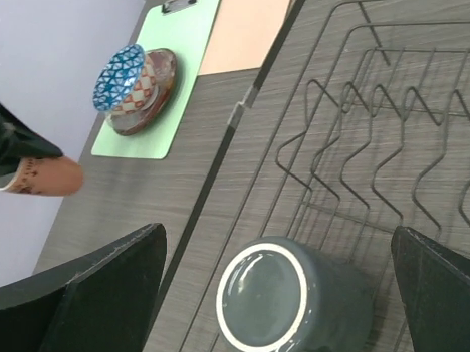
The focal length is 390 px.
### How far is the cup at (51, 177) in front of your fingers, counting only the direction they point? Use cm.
24.2 centimeters

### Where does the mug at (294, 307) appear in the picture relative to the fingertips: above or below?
below

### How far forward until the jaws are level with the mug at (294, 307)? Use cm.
1.6 centimeters

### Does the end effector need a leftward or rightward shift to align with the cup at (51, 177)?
left

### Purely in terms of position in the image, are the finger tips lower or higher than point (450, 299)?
higher

